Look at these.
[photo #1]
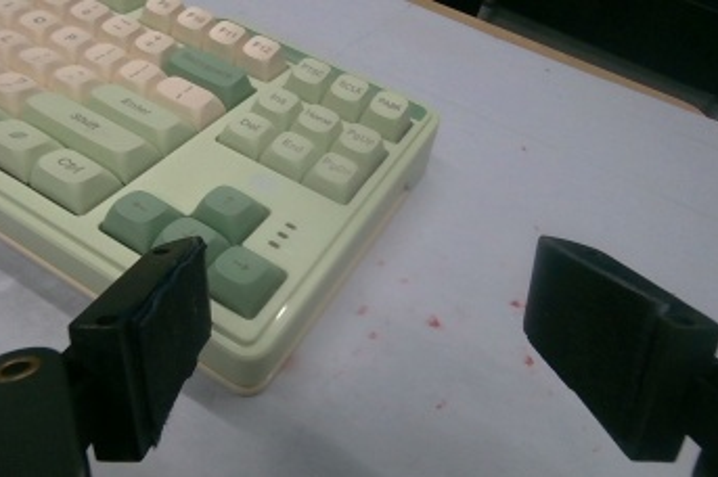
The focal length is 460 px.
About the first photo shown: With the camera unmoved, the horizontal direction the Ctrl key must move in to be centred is right.
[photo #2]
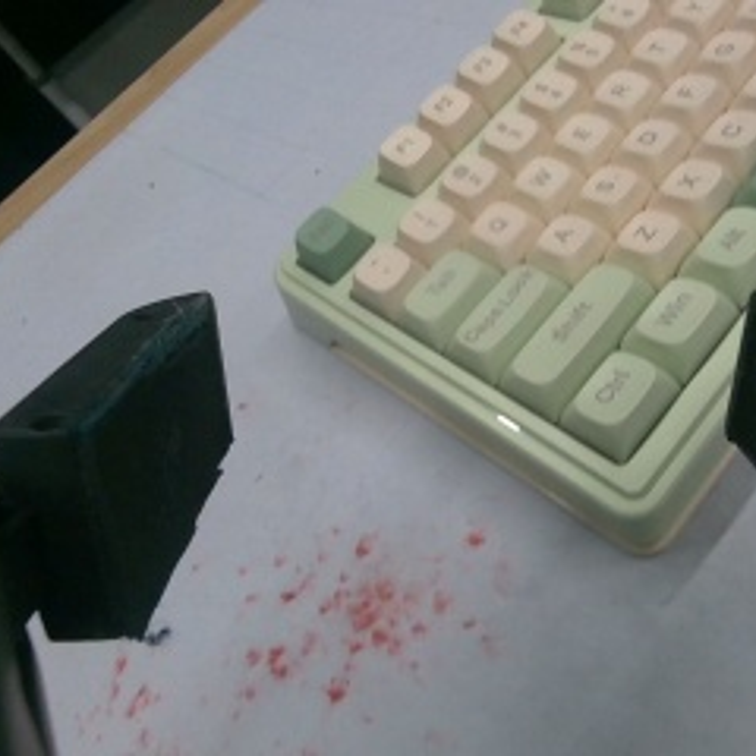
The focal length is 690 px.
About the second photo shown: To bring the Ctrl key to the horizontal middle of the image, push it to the left.
